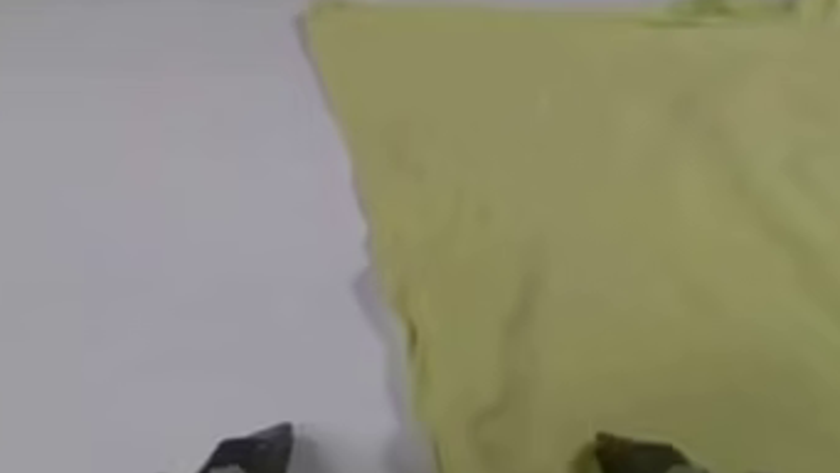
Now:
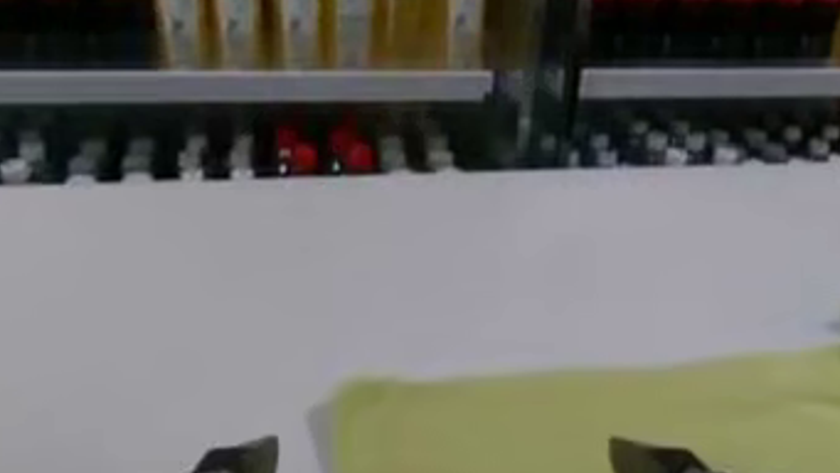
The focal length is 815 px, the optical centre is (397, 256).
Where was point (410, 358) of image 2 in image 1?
[276, 123]
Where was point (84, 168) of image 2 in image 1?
hidden
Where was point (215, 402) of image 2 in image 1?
[75, 151]
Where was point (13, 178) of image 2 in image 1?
out of view
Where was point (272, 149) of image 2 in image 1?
hidden
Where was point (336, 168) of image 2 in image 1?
hidden
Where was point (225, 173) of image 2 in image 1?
hidden
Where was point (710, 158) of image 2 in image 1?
hidden
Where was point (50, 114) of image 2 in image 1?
out of view
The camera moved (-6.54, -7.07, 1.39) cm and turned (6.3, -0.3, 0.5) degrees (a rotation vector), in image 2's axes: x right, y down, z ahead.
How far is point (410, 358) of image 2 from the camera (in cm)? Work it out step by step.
Match in image 1: (276, 123)
Lens distortion: small
Corrected for the turn = (276, 123) rotated by (-6.3, 0.3, -0.5) degrees = (281, 215)
Parallax in y = 215 - 358 = -143 px
Pixels from centre = 215 - 256 = -41 px
Depth = (focal length * move down - pixels from centre * move ahead) / parallax = (815 * (-7.07) - (-41) * 1.39) / (-143) = (-5762.05 - (-56.99)) / (-143) = -5705.06 / (-143) = 39.9 cm
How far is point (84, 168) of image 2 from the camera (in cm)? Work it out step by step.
Match in image 1: hidden, so can't triangulate
Estimated depth ≈ 112.8 cm
